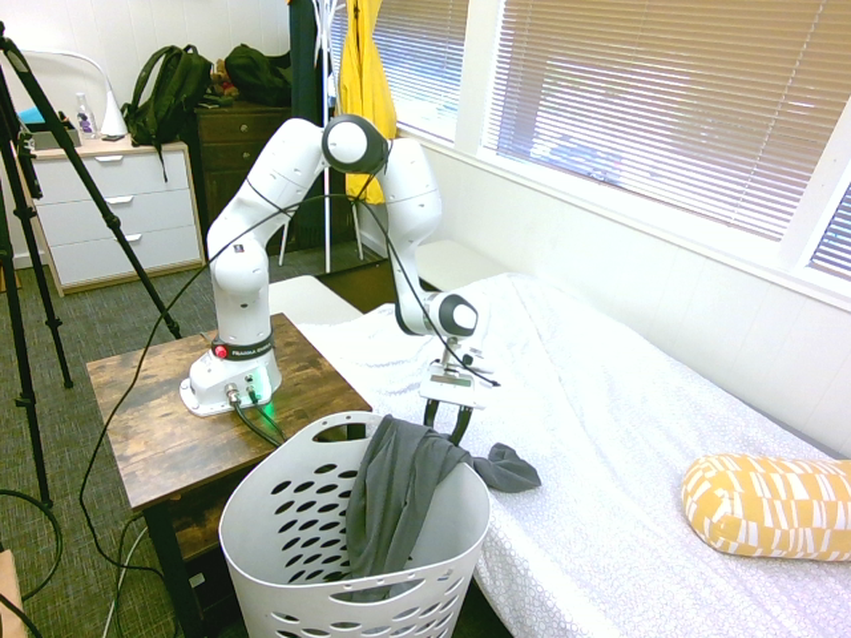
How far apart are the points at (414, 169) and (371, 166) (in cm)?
8.5
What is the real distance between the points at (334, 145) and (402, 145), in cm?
13.7
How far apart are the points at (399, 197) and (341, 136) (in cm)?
15.7
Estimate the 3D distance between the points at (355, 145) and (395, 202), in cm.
13.8
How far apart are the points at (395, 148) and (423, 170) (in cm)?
6.6
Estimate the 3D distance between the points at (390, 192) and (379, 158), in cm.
7.4
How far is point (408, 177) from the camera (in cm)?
98.6
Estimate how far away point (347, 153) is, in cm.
91.7
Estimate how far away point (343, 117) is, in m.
0.913
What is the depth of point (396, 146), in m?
0.984
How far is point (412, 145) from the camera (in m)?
0.990
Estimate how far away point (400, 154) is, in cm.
98.0
